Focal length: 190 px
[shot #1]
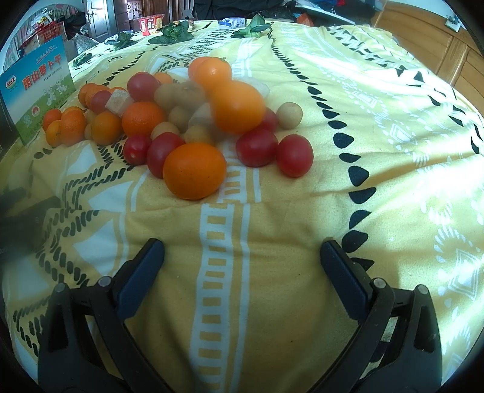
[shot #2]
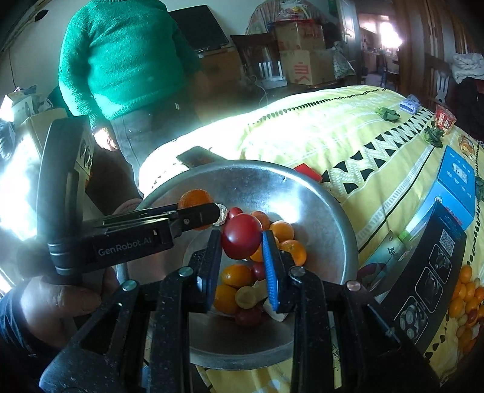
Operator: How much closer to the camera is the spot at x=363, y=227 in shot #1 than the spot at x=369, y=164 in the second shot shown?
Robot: 10.5 inches
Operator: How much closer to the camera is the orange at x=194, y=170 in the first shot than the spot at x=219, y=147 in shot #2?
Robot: 15.6 inches
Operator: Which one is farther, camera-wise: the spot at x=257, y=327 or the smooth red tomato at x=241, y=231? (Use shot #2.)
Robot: The spot at x=257, y=327
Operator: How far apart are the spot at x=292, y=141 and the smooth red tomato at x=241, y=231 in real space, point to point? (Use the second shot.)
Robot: 16.5 inches
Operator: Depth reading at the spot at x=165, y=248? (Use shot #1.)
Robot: 3.7 inches
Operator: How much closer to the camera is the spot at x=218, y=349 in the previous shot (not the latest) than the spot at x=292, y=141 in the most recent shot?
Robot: 16.1 inches
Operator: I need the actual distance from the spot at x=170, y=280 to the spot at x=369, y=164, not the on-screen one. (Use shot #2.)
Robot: 18.1 inches
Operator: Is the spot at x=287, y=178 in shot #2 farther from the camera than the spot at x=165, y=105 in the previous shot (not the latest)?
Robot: Yep
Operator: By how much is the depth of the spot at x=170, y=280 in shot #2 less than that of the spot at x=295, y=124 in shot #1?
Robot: 2.7 inches
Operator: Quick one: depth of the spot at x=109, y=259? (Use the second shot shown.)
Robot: 3.1 inches
